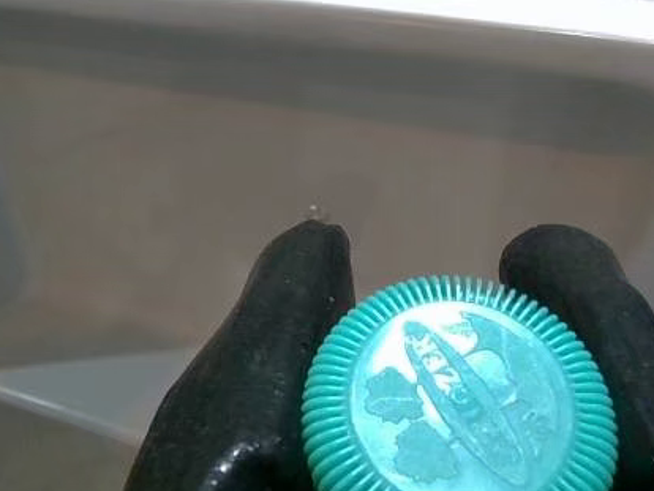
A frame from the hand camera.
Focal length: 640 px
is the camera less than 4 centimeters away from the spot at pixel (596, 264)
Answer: no
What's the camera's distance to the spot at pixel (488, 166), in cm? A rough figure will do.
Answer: 21
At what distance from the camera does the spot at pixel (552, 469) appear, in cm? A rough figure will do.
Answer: 6
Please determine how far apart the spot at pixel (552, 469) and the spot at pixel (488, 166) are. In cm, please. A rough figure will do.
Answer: 16
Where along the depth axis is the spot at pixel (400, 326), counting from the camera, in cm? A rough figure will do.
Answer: 7
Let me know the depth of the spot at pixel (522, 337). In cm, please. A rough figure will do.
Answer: 7
